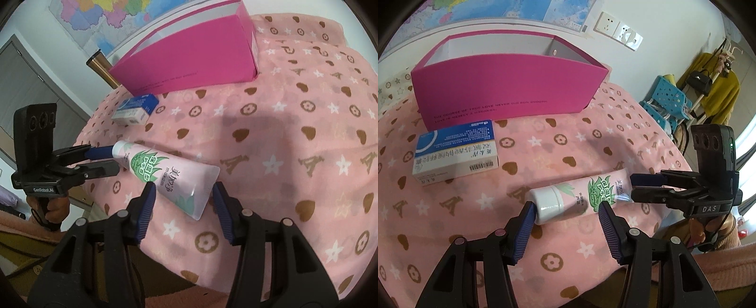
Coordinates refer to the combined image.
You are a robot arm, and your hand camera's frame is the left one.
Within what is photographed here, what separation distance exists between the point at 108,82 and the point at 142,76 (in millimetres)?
391

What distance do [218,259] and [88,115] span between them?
5.416ft

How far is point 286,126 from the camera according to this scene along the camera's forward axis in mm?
123

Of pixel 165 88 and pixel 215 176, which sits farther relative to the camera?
pixel 165 88

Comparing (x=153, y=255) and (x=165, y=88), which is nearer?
(x=153, y=255)

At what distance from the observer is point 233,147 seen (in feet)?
0.476

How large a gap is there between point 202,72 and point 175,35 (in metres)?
0.075

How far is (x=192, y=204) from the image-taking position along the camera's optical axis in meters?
0.121

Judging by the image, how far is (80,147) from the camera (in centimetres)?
19.6

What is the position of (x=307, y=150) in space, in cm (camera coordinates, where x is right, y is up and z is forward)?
(11.5, -0.1, 9.9)

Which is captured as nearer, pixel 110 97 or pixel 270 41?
pixel 270 41

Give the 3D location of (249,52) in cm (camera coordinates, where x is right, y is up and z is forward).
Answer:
(8.5, 12.5, 14.3)

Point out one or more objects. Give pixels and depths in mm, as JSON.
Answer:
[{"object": "tube", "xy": [170, 176], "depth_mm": 133}, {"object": "gold-coloured flask", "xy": [102, 68], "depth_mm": 470}]

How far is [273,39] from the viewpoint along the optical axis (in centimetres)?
22.3

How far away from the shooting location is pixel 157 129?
22.9 centimetres

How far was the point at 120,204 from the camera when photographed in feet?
0.588

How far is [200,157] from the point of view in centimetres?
15.9

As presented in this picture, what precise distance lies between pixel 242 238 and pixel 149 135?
202 mm
